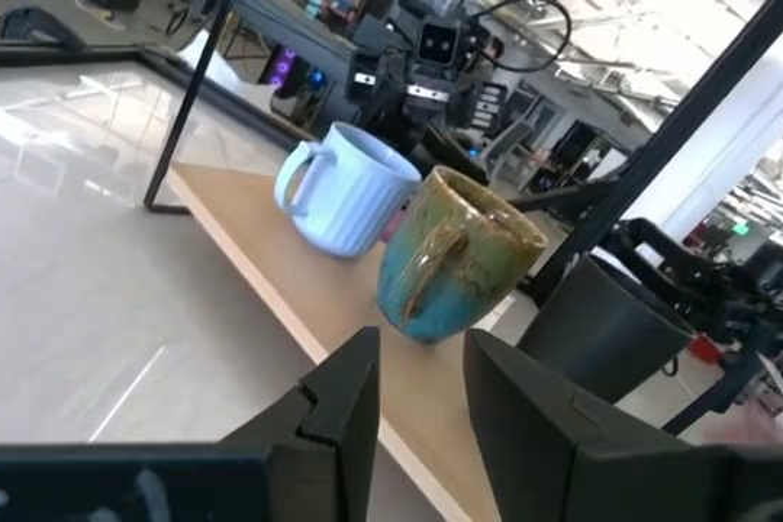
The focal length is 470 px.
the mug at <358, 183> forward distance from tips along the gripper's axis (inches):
10.2
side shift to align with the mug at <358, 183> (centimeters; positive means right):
-2.8
